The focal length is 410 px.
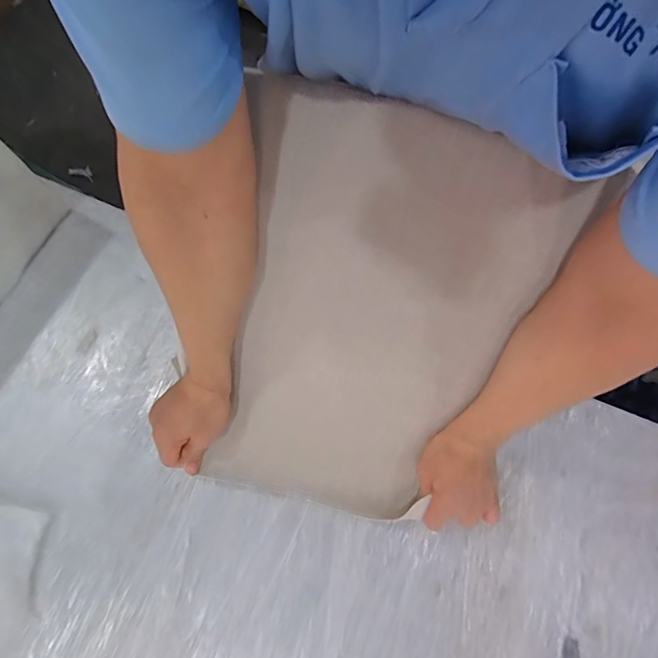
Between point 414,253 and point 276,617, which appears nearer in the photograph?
point 414,253

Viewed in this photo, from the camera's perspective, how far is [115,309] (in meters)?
0.62

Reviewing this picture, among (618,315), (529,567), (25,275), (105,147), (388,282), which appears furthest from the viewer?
(105,147)

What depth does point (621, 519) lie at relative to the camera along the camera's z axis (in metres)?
0.54

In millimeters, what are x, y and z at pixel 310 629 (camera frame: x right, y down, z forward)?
(-22, 360, 490)

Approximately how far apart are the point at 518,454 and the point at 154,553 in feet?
1.62

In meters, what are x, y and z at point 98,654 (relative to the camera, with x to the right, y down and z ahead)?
(-0.266, 0.376, 0.474)

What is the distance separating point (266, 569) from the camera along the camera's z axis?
1.680 feet

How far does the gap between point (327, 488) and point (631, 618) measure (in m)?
0.40

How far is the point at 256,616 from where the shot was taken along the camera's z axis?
19.47 inches

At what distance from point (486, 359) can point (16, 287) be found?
0.68 metres

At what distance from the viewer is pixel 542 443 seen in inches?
22.41

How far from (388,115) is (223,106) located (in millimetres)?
142

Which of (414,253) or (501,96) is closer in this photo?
(501,96)

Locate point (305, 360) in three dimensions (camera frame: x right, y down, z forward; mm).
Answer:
(-27, 37, 477)

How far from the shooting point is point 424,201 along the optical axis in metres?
0.35

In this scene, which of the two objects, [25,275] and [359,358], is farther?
[25,275]

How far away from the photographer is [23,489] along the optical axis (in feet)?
1.72

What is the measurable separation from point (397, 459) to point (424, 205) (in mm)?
305

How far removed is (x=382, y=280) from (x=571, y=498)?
41.0 centimetres

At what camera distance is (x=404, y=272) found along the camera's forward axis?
0.39 metres

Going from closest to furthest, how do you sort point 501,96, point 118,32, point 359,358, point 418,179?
point 118,32 < point 501,96 < point 418,179 < point 359,358

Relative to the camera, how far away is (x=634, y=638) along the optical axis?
0.49 m
